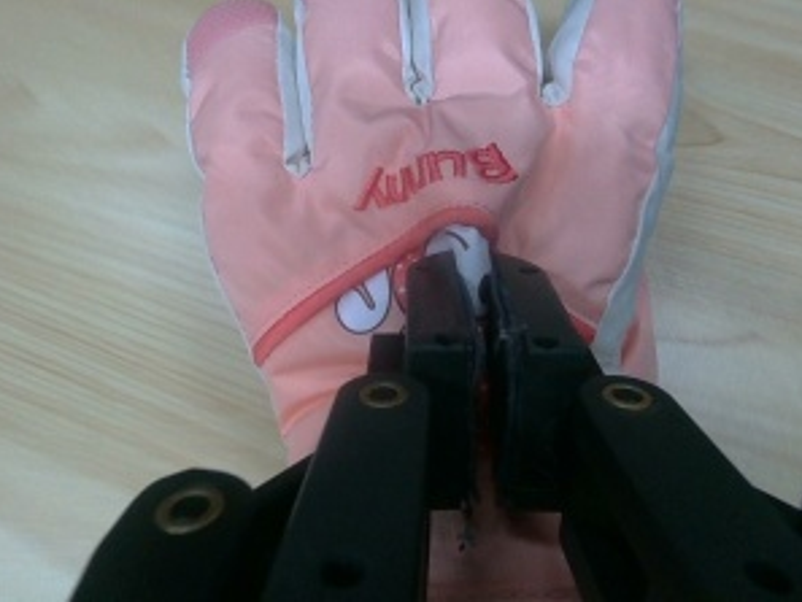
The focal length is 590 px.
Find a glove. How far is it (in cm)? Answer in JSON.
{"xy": [398, 139], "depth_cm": 12.9}
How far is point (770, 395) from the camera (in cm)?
15.3
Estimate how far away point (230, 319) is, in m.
0.159
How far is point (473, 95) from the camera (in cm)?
13.3
